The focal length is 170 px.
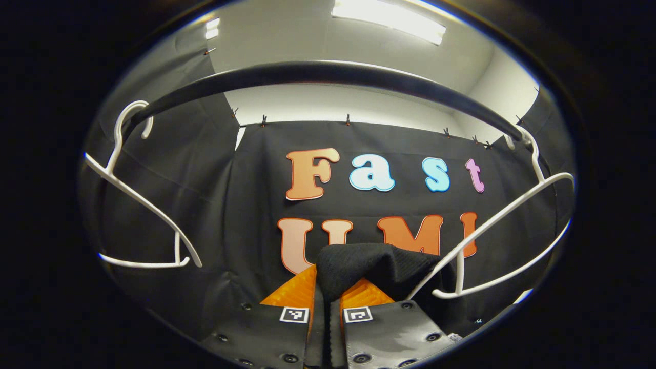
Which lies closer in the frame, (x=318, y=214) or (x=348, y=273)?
(x=348, y=273)

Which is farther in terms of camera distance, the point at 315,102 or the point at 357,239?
the point at 315,102

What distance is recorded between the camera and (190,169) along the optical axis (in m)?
0.526

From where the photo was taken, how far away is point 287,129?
101.0 cm

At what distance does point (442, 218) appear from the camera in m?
0.618

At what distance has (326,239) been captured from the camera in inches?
24.18

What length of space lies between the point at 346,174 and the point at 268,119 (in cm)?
87.2

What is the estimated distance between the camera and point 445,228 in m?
0.583

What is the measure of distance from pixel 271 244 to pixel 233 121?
940 mm

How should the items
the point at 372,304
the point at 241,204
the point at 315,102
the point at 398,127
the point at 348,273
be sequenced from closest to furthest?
the point at 372,304, the point at 348,273, the point at 241,204, the point at 398,127, the point at 315,102

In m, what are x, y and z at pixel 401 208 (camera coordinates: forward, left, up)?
(0.684, -0.336, -0.113)

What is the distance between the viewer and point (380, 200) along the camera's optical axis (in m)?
0.711

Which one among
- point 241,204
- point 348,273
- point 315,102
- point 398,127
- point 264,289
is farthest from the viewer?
point 315,102

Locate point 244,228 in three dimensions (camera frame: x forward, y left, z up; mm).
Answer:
(633, 365, -209)

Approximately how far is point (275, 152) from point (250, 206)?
376 millimetres

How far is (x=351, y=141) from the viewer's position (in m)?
0.945

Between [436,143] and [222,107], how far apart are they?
1.404m

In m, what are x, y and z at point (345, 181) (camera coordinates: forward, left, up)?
(0.775, -0.087, 0.029)

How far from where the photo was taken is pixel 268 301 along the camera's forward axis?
6.8cm

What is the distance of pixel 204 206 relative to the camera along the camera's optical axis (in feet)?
1.958

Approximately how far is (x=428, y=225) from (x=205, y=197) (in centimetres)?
103.7

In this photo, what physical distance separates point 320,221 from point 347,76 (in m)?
0.628
